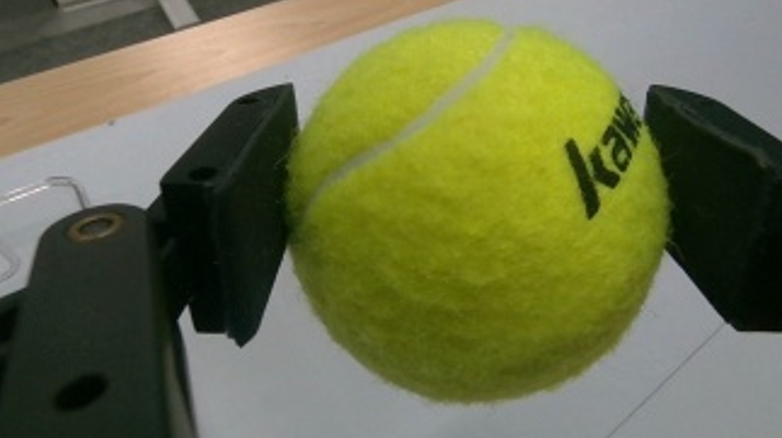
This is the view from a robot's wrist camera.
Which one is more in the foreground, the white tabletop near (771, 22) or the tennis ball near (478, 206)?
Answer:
Between the white tabletop near (771, 22) and the tennis ball near (478, 206), the one closer to the camera is the tennis ball.
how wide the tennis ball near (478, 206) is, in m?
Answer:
A grasp on the tennis ball near (478, 206) requires a jaw opening of about 0.066 m.
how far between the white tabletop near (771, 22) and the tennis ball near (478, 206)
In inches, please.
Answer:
Measured in 3D, the distance from the white tabletop near (771, 22) to the tennis ball near (478, 206) is 19.6 in.
